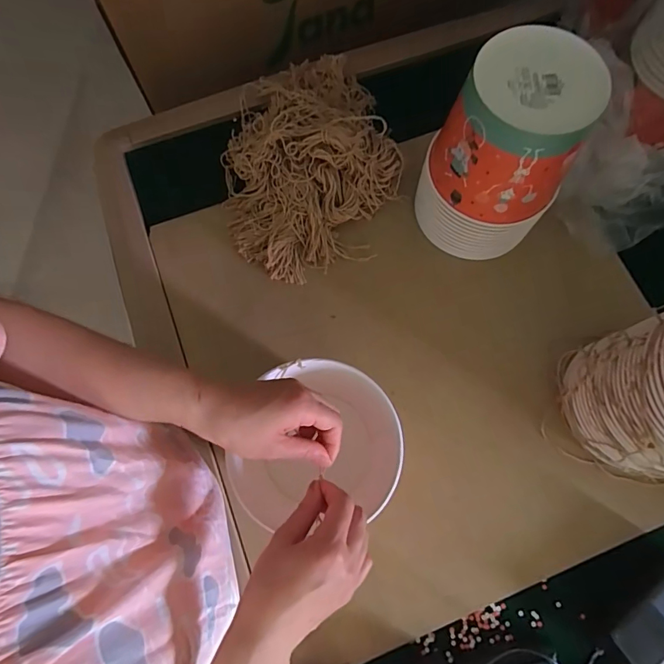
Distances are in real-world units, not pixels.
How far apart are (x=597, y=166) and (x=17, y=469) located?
66.6 centimetres

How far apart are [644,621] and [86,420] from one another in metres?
0.568

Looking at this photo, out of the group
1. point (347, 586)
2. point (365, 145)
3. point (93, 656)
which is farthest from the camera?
point (365, 145)

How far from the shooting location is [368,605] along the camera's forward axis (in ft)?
1.621

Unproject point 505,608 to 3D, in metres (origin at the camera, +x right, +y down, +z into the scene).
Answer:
(0.196, 0.311, 0.498)

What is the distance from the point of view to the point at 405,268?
60.0 cm

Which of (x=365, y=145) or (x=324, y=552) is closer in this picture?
(x=324, y=552)

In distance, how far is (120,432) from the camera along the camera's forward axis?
339 mm

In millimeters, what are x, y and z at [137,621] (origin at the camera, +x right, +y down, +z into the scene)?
(-123, 182, 278)

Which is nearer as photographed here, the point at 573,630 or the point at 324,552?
the point at 324,552

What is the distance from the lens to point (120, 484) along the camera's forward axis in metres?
0.307

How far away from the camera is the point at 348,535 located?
33.4 cm

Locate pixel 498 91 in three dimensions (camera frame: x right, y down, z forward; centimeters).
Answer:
(15.9, -23.0, 42.3)

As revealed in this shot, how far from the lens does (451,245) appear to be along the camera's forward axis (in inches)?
23.12

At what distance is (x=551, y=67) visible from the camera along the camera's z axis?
429 mm

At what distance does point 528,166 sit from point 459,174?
74mm

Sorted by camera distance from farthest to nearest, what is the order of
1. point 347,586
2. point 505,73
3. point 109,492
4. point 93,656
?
point 505,73, point 347,586, point 109,492, point 93,656

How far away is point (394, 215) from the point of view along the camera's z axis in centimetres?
61.4

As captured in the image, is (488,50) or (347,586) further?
(488,50)

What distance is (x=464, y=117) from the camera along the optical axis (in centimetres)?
44.4

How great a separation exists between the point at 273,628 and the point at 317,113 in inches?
22.38

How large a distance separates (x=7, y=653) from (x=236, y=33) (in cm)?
83.8

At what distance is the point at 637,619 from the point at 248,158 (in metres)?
0.697
